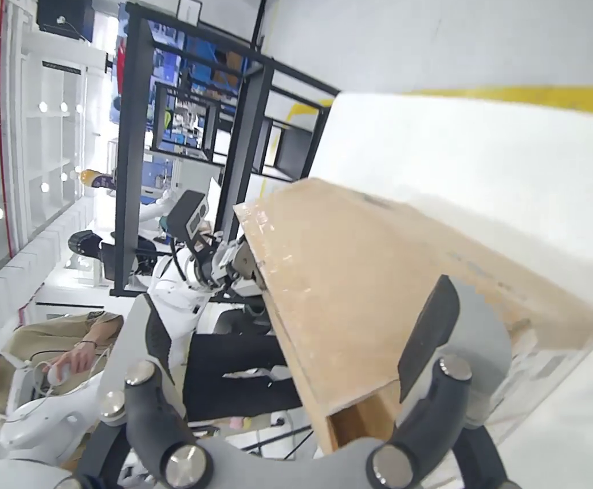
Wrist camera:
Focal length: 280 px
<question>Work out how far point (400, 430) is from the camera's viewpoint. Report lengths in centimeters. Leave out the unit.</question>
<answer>6.3</answer>
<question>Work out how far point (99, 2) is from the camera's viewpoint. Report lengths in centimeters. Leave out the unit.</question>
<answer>311.8</answer>
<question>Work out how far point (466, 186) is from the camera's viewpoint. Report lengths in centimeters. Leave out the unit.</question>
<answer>35.2</answer>
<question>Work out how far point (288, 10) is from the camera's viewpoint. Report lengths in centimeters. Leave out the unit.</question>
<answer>278.6</answer>
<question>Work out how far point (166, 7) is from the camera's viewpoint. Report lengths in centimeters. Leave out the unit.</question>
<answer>310.2</answer>
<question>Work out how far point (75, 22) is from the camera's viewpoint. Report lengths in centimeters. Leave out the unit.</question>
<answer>299.5</answer>
